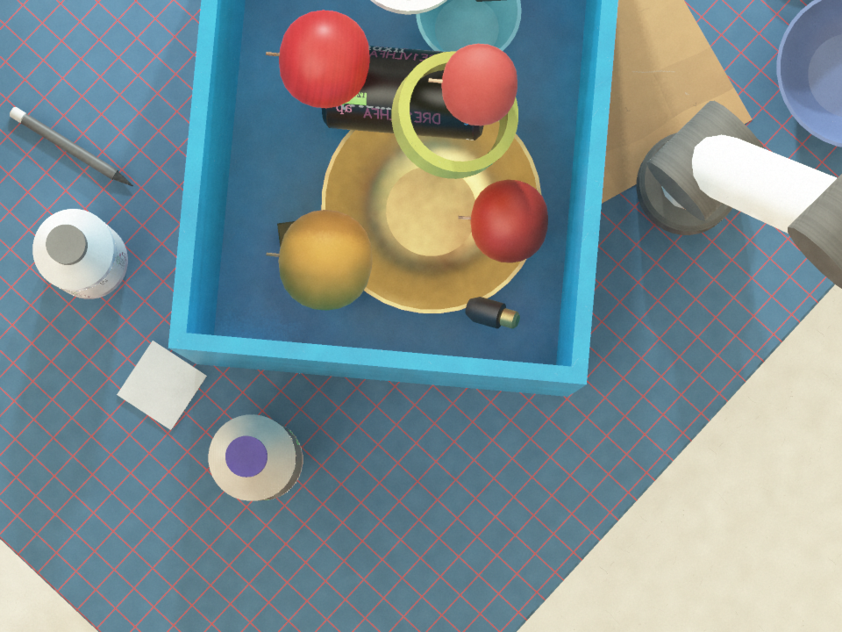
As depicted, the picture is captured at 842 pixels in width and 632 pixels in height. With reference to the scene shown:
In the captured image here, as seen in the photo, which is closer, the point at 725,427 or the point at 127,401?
the point at 127,401

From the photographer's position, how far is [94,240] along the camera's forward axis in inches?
72.45

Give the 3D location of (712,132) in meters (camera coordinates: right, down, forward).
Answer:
(0.215, -0.135, 1.775)

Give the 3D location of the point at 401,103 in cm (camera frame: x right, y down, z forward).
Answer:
(-1.5, -15.8, 178.5)

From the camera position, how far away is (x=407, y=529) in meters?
1.932

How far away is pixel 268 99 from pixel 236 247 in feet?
0.403

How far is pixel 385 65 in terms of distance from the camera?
1.837 m

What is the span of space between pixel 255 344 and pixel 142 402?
0.244 metres

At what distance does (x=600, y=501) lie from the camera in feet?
6.343

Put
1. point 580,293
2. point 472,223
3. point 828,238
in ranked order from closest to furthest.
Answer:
point 828,238
point 580,293
point 472,223

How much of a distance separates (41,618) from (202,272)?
35.28 inches

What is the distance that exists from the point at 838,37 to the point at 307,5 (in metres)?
0.432

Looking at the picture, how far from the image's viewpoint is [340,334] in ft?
6.363

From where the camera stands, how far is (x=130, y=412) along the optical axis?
6.361 feet

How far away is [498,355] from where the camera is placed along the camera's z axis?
1938 millimetres

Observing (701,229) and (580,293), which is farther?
(701,229)

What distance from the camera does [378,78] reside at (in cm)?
183.4
